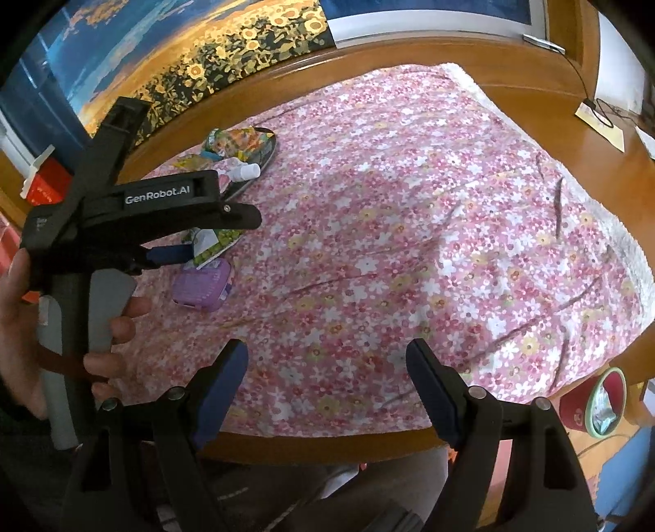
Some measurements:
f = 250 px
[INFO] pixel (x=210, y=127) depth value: 32 cm.
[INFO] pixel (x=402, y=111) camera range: 25 cm.
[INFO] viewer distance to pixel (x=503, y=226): 15 cm.
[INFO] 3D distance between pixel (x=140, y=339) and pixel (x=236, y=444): 14 cm.
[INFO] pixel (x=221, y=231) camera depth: 20 cm.
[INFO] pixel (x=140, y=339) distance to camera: 19 cm.
